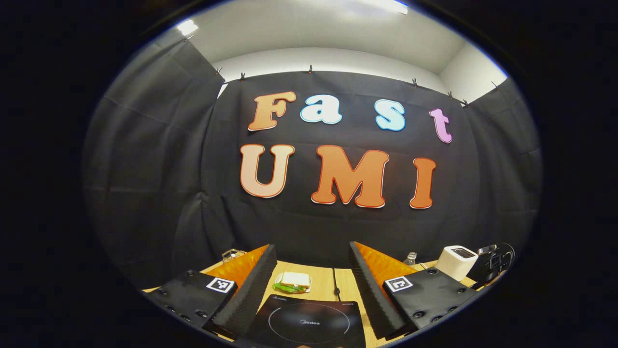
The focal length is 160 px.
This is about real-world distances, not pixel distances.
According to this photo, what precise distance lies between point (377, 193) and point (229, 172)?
715mm

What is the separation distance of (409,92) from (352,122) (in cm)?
47.2

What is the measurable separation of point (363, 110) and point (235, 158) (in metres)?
0.685

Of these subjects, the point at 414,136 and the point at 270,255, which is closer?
the point at 270,255

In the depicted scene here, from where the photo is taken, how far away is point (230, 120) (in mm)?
732

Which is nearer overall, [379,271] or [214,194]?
[379,271]

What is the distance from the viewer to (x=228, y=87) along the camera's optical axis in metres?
0.772

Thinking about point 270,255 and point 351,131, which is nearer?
point 270,255

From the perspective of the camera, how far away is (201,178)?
2.300ft

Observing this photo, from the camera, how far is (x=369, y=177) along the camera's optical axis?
616mm

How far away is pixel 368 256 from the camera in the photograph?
0.103 metres

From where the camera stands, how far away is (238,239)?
28.12 inches

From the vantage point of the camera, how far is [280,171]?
67.4cm

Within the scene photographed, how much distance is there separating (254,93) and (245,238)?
0.918 meters

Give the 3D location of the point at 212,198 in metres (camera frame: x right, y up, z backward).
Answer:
(-0.514, -0.141, -0.703)

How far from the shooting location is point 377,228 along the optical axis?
24.15 inches

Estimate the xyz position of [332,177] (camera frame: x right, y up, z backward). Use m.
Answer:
(0.102, -0.007, -0.638)

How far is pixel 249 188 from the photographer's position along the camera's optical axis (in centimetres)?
69.3

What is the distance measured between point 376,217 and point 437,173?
40.4 cm

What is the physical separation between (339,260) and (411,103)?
3.285 ft

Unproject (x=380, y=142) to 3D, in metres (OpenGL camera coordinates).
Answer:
(0.321, 0.166, -0.624)

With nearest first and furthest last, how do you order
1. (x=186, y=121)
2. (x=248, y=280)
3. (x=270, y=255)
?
(x=248, y=280), (x=270, y=255), (x=186, y=121)

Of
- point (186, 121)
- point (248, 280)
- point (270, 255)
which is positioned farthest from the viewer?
point (186, 121)
